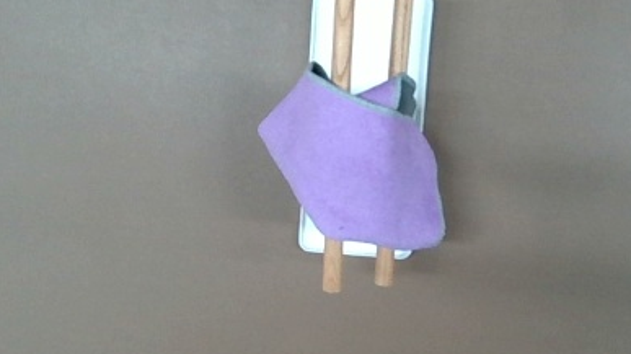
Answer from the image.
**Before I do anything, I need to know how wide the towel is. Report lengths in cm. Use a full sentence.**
Width-wise, the towel comes in at 10.8 cm.

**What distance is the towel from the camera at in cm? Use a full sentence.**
The estimated depth of the towel from the camera is 44.7 cm.

